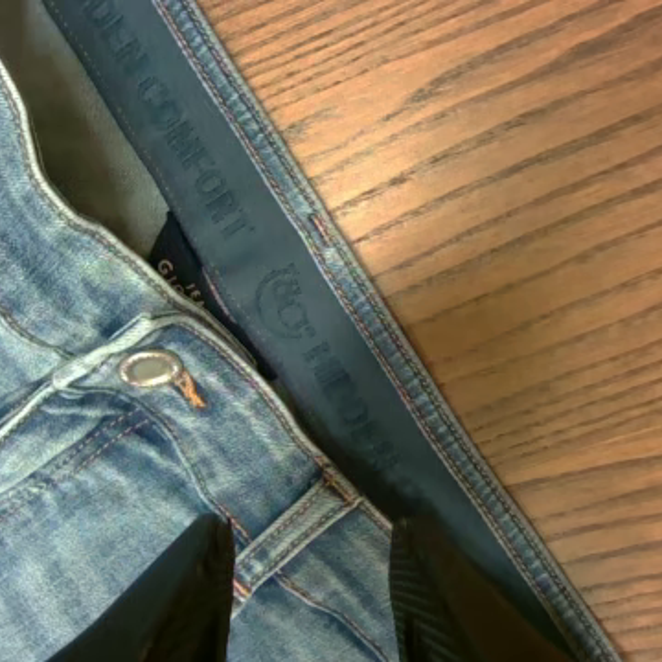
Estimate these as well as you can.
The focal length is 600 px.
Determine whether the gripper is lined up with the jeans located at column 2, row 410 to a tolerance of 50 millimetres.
no
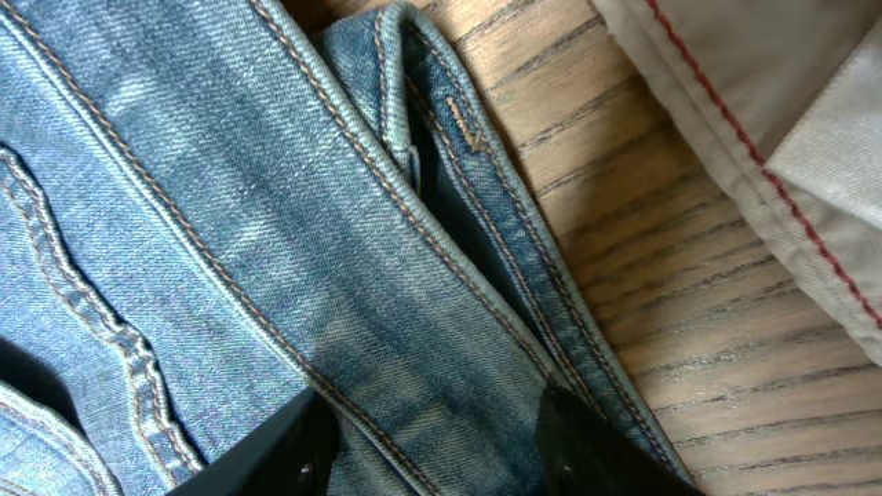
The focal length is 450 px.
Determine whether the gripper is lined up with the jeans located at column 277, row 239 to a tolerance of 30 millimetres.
no
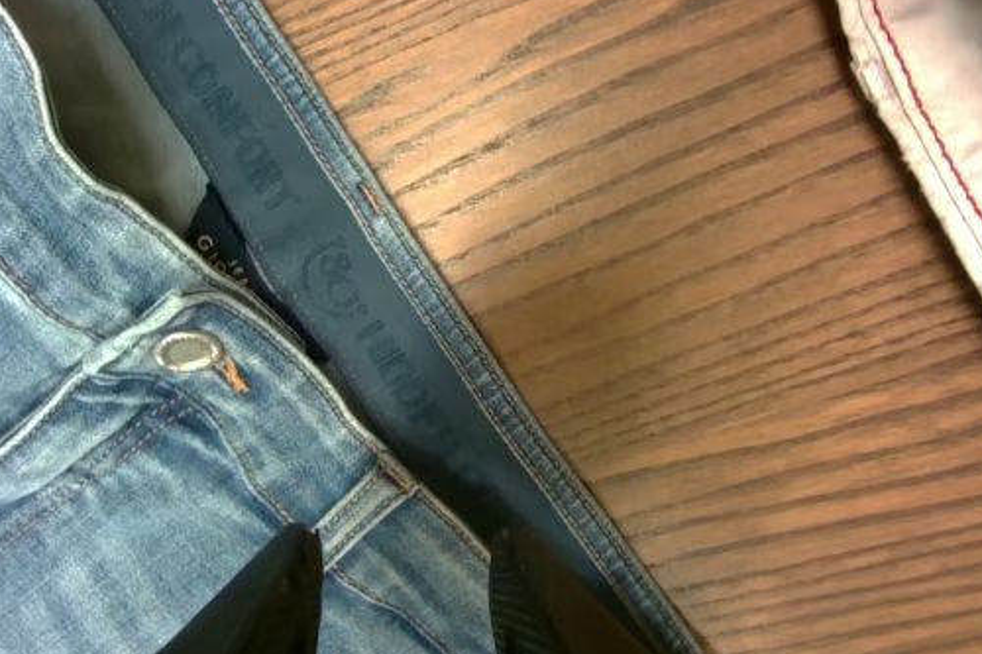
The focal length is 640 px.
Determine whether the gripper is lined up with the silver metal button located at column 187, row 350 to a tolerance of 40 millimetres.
no
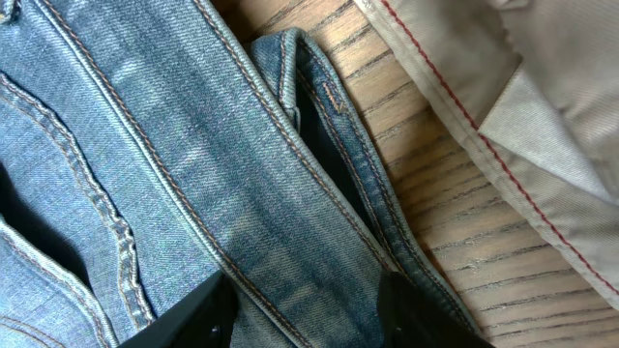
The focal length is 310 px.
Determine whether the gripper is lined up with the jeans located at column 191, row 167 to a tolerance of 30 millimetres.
no
